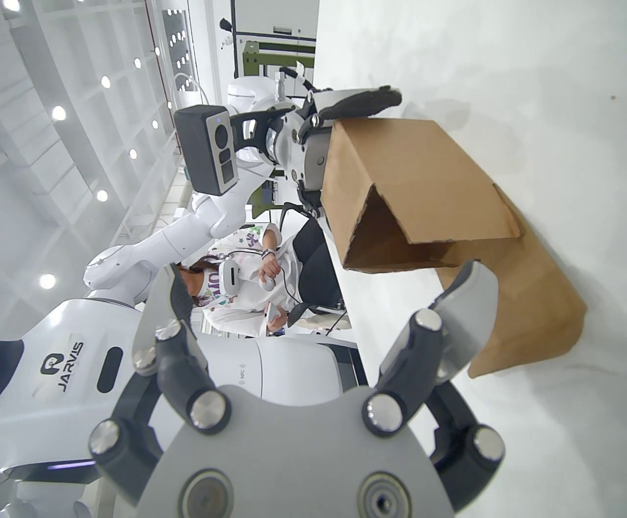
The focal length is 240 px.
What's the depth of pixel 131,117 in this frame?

Close to 510 cm.

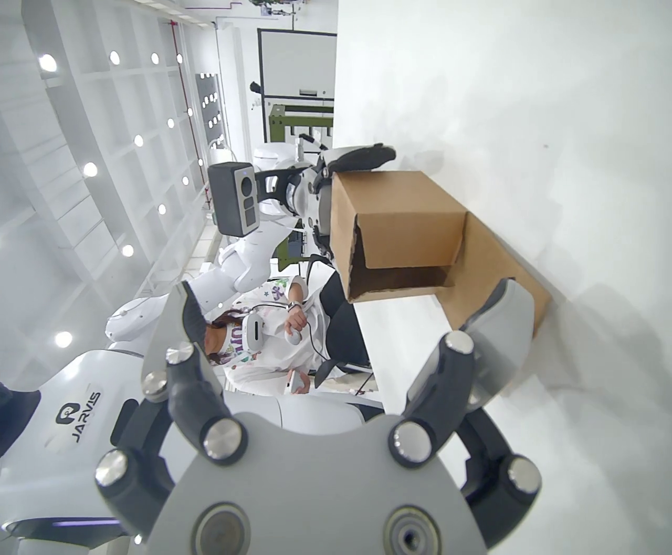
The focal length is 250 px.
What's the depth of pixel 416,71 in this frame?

Close to 23 cm.

